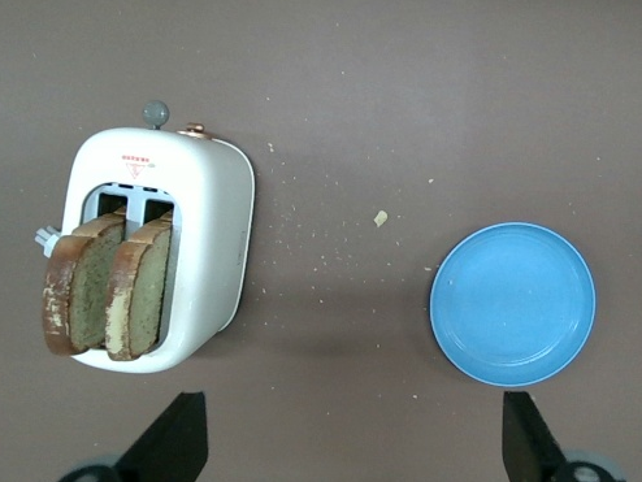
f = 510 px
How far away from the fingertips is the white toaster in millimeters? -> 337 millimeters.
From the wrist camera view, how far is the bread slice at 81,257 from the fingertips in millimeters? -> 317 millimeters.
